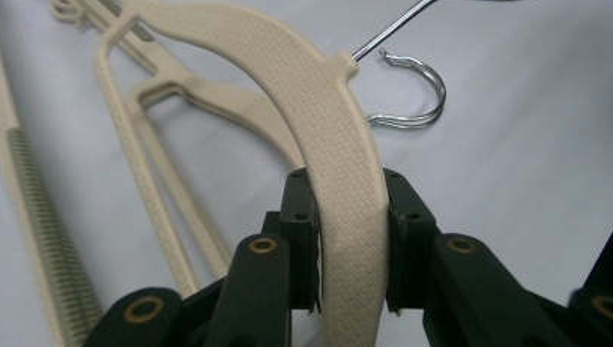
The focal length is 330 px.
Question: dist point (72, 223) to point (311, 161) in cm? Just the number.
Answer: 12.0

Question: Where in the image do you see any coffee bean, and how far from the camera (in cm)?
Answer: no coffee bean in view

Question: Depth of point (224, 269) from the viewer in cm? Just the number.
Answer: 13.4

